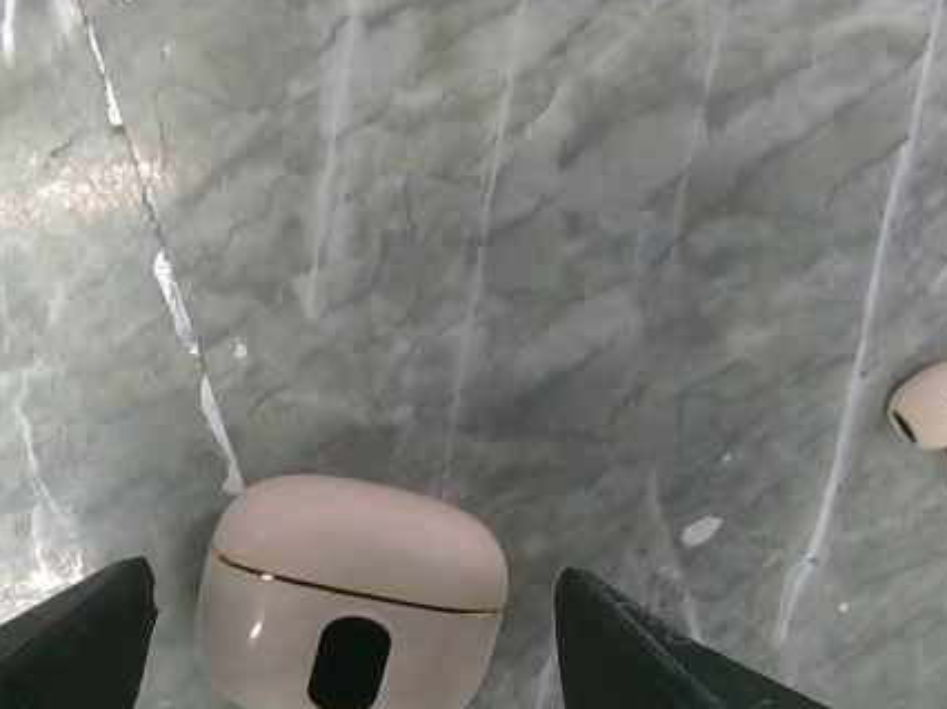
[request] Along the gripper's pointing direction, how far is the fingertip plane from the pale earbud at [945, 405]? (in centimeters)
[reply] 3.4 centimeters
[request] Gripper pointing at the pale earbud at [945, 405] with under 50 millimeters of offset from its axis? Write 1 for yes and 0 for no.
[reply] 0
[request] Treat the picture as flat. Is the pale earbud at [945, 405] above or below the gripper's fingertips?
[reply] above
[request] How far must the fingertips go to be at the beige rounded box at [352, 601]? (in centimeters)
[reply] 0.4 centimeters
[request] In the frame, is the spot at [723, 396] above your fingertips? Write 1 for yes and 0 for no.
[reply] 1
